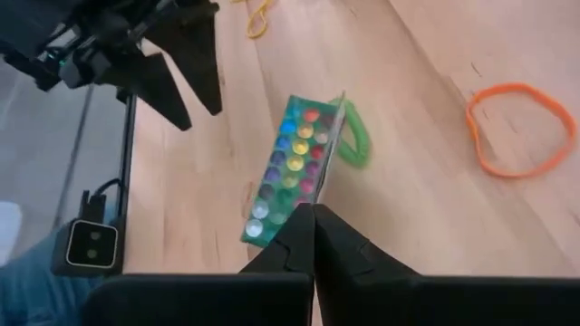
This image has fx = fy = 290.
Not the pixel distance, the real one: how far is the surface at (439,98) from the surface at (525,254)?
0.112 meters

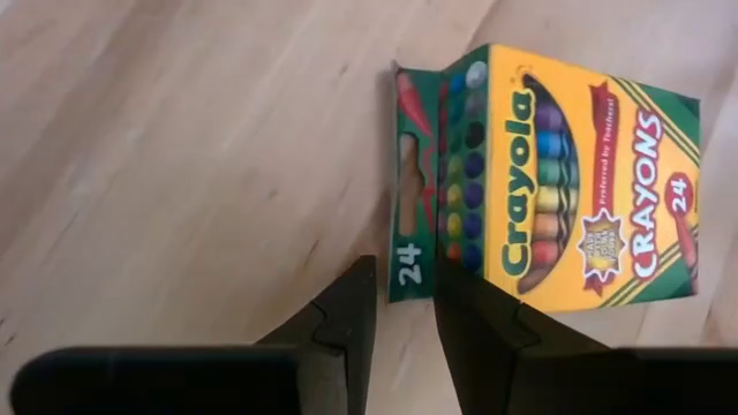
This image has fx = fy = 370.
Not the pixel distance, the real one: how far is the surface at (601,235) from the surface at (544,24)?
0.077 meters

